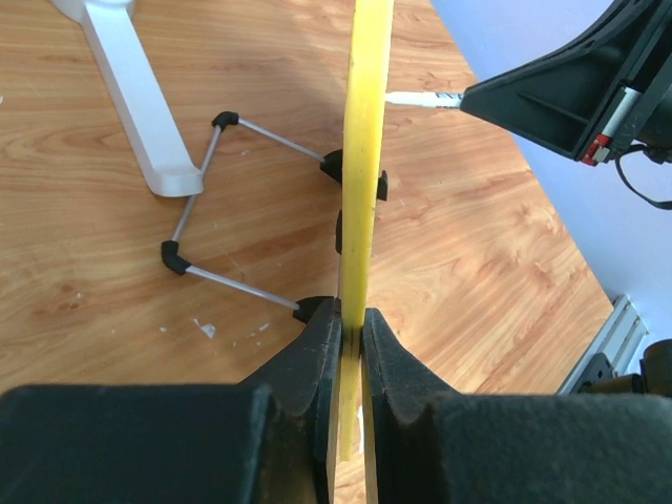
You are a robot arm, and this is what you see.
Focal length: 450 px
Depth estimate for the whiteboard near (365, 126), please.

82 mm.

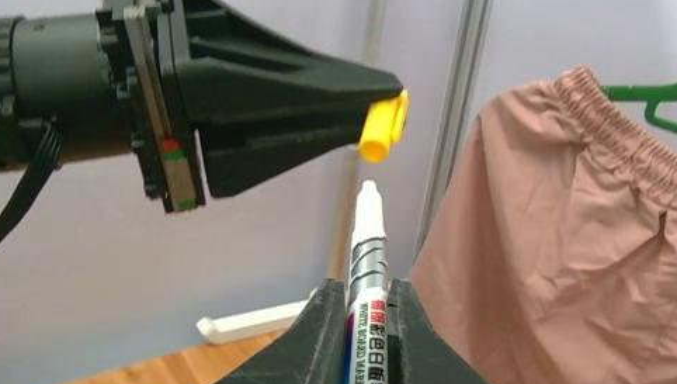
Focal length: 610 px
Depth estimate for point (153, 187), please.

238 mm.

